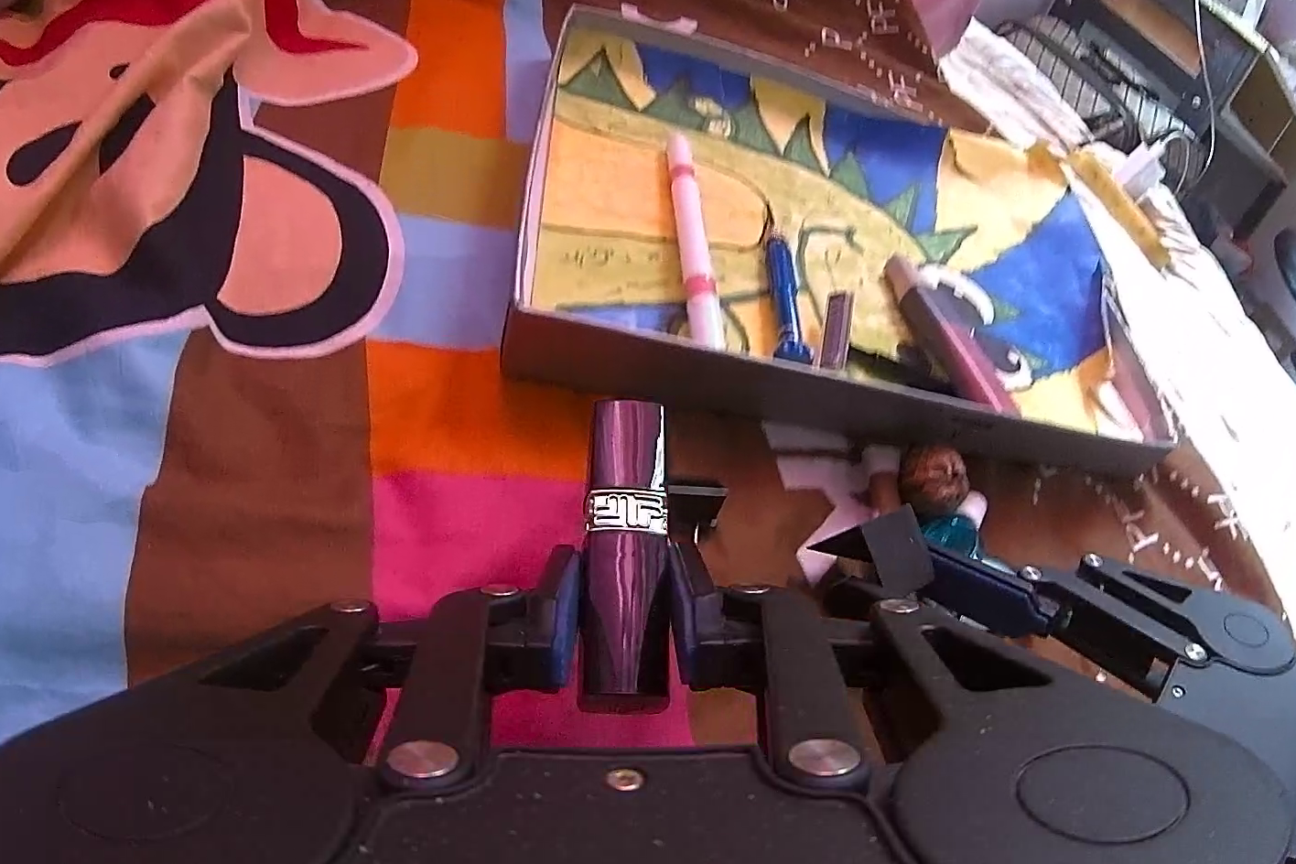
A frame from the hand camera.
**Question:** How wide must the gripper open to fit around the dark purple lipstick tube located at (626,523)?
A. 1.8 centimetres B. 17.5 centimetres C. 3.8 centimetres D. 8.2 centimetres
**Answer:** A

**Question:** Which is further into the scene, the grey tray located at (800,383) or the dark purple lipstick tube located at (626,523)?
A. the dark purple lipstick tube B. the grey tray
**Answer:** B

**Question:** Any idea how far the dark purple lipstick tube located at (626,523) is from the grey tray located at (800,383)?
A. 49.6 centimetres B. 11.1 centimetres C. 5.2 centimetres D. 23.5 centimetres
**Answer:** B

